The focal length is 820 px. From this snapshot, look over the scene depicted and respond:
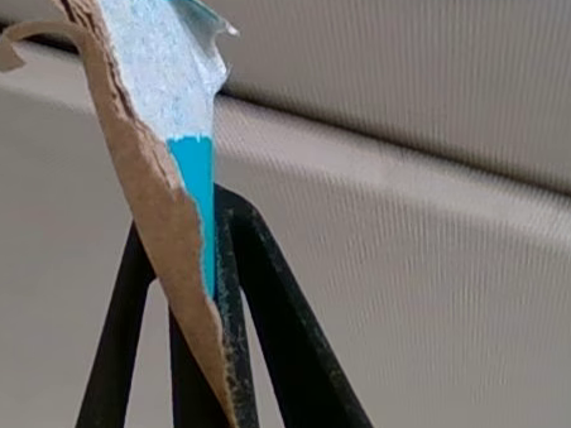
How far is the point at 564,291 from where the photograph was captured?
27.9cm

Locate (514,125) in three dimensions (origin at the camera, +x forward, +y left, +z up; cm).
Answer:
(23.2, -5.8, 2.3)

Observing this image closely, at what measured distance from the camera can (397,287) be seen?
27.7 centimetres

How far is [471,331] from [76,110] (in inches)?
6.48

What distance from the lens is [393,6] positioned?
197mm

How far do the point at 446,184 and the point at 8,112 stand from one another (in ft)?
0.39

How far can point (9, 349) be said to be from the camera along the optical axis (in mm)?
309

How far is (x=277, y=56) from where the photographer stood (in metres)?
0.21

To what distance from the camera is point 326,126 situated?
0.748 ft

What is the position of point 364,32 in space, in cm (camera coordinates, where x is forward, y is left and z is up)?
(20.3, -1.7, 4.3)

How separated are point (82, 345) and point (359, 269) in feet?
0.37

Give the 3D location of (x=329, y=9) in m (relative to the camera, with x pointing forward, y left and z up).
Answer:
(0.197, -0.009, 0.047)

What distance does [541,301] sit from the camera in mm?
283

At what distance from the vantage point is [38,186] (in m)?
0.23

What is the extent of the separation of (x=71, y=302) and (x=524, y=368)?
16.7 centimetres

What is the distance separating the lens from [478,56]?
0.21 metres
